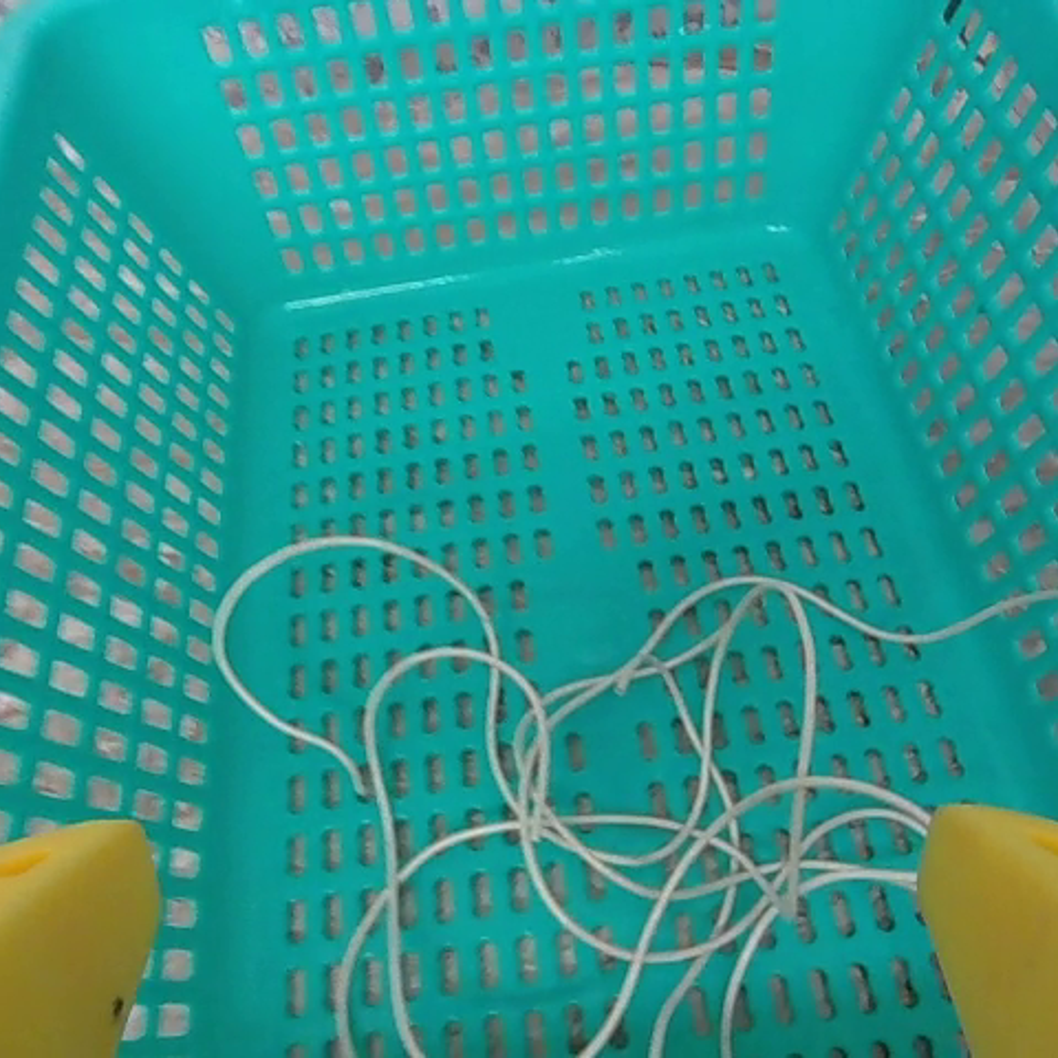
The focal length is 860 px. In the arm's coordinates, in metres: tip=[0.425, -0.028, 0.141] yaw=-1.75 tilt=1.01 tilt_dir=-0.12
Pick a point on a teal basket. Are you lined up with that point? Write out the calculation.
Teal basket: pixel (616, 307)
Spot straight below the gripper: (588, 967)
Gap right in the image ≈ 0.020 m
Gap up in the image ≈ 0.199 m
Image right, in the arm's axes = (cos(yaw), sin(yaw)) = (cos(-1.75), sin(-1.75)) = (-0.178, -0.984)
Image up, in the arm's axes = (-sin(yaw), cos(yaw)) = (0.984, -0.178)
Move = gap right × image right + gap up × image up = 0.020 × (-0.178, -0.984) + 0.199 × (0.984, -0.178) = (0.192, -0.055) m
New position = tip + move = (0.425, -0.028) + (0.192, -0.055) = (0.617, -0.083) m
Length of the move = √(0.192² + (-0.055)²) = 0.200 m
Lined up (within 0.02 m)? 0.200 ≥ 0.02, so no
